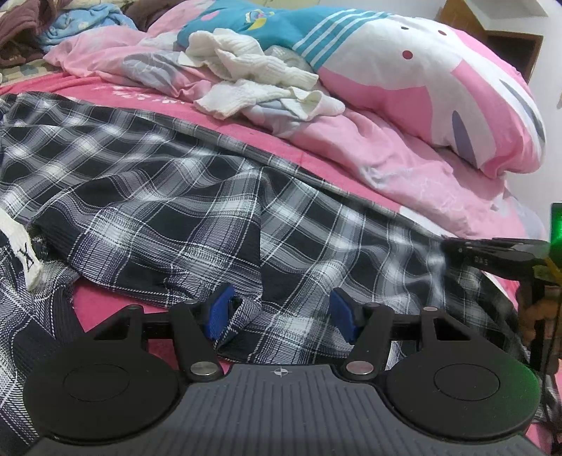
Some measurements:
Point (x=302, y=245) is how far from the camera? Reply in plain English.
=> Looks like 9 in.
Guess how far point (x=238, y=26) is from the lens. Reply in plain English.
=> Looks like 21 in.
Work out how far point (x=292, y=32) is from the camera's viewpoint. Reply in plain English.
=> Looks like 18 in.
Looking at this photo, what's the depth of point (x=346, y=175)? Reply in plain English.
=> The camera is 14 in from point (x=346, y=175).
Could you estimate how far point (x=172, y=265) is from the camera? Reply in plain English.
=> Somewhere near 6 in.
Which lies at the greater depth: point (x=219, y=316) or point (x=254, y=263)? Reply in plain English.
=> Point (x=254, y=263) is the farther one.
